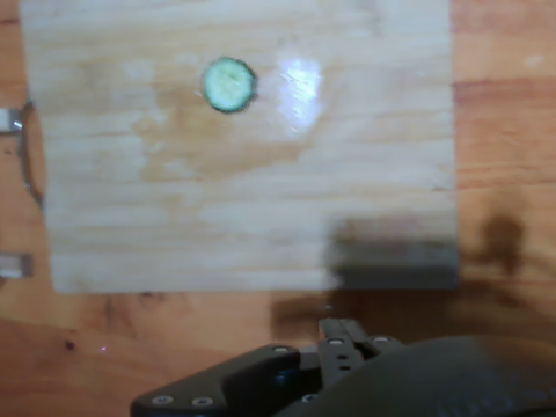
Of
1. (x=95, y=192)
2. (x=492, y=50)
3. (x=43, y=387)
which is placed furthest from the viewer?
(x=43, y=387)

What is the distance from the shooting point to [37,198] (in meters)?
0.448

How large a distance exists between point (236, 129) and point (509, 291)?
246 mm

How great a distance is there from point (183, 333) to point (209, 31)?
251mm

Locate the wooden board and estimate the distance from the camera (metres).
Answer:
[219, 209], 0.420 metres

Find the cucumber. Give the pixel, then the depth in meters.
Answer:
[228,86], 0.392 meters

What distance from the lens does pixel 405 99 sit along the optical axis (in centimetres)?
39.4

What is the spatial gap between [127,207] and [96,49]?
12.9 centimetres

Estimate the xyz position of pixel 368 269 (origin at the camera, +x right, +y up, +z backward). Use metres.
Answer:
(0.071, -0.048, -0.415)

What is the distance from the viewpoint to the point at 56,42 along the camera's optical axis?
1.371ft

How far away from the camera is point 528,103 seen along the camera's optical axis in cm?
39.9

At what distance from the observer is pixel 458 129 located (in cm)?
40.7

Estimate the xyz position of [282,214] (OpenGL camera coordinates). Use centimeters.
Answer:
(0.3, -0.5, -41.6)

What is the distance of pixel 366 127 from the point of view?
15.74 inches

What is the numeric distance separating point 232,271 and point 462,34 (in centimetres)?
25.3

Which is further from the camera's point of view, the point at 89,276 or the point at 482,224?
the point at 89,276

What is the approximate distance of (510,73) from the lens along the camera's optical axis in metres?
0.398

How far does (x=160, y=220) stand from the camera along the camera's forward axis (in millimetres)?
427

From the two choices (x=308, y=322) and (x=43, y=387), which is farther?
(x=43, y=387)
